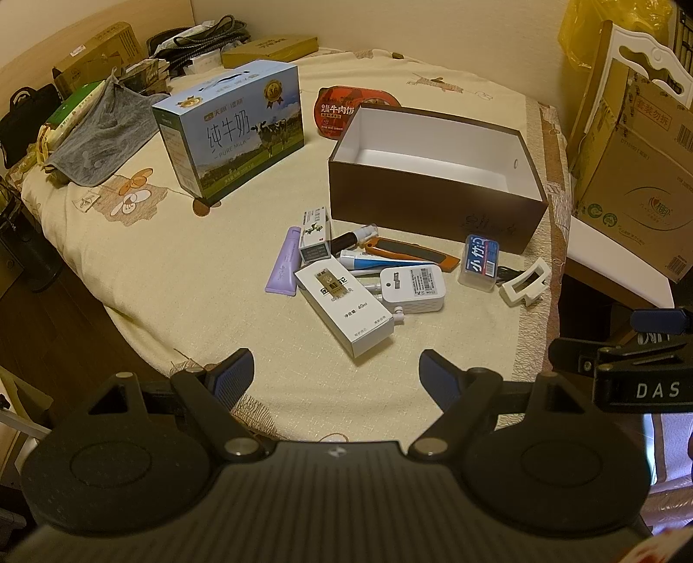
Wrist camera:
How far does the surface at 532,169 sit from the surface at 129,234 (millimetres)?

780mm

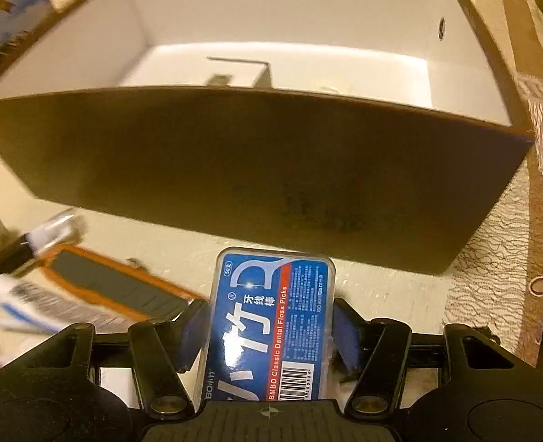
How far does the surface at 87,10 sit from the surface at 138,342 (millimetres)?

350mm

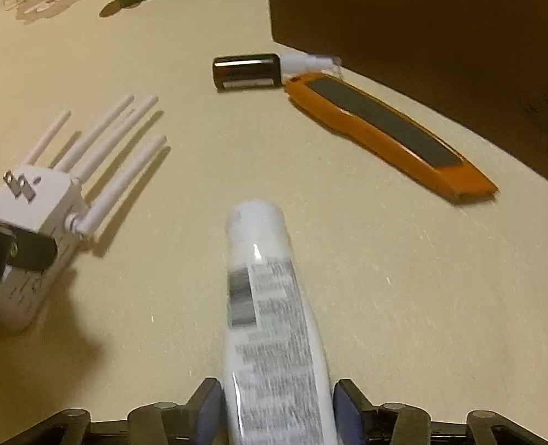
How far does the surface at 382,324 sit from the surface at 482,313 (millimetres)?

50mm

